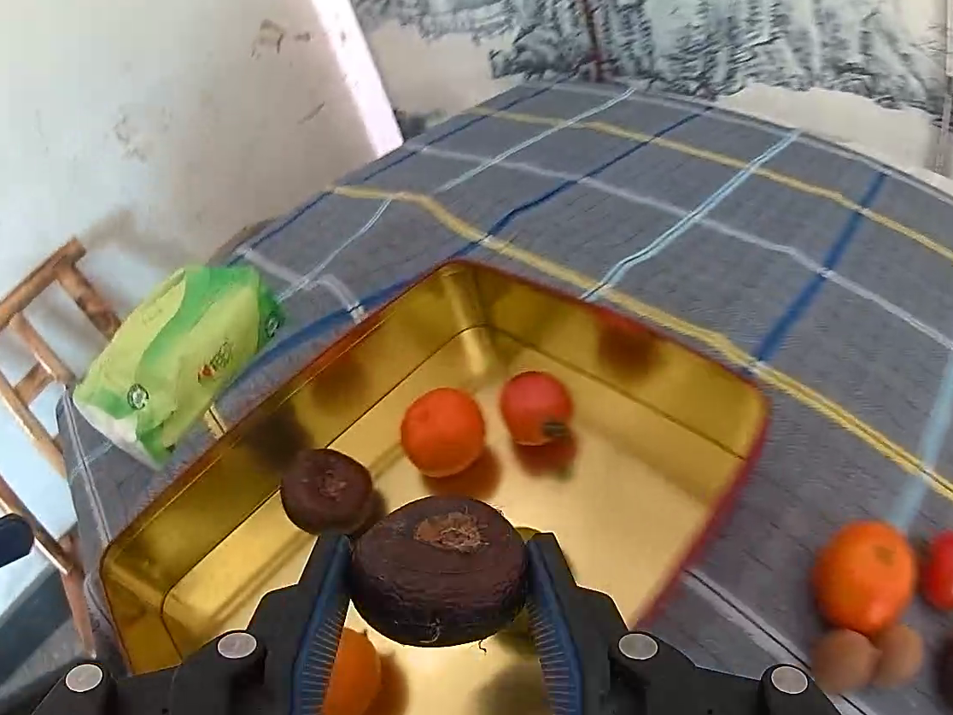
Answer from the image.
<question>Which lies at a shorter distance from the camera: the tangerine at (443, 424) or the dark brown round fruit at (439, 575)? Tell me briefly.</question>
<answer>The dark brown round fruit sits closer.</answer>
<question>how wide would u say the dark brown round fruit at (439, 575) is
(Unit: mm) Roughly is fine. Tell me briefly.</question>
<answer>Something like 37 mm.</answer>
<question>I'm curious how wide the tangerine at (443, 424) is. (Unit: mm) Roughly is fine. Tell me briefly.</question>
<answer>37 mm</answer>
